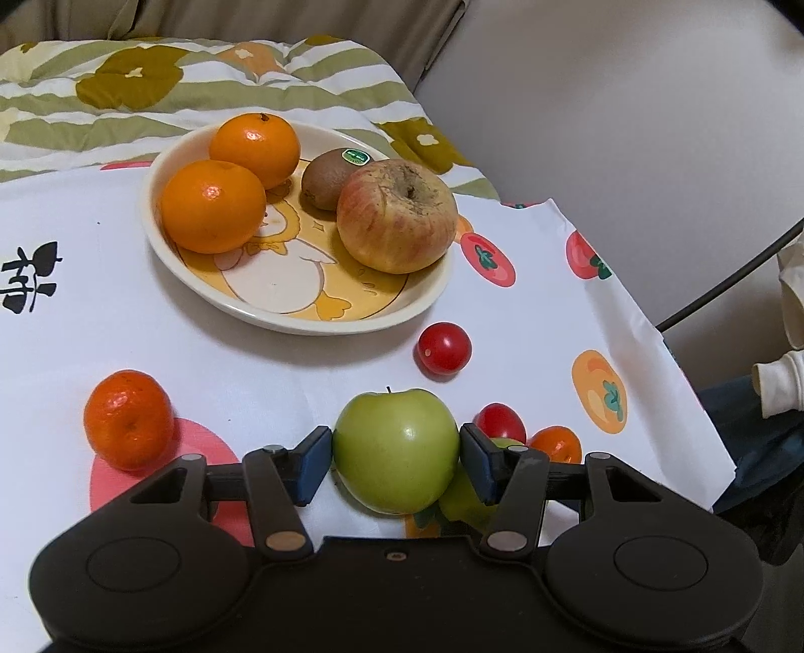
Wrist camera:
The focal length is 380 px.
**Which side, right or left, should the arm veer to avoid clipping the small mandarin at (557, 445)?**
Left

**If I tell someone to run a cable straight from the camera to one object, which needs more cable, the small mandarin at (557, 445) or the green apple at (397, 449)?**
The small mandarin

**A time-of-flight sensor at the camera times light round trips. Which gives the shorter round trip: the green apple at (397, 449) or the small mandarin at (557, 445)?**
The green apple

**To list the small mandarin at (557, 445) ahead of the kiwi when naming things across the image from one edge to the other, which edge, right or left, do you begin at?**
Right

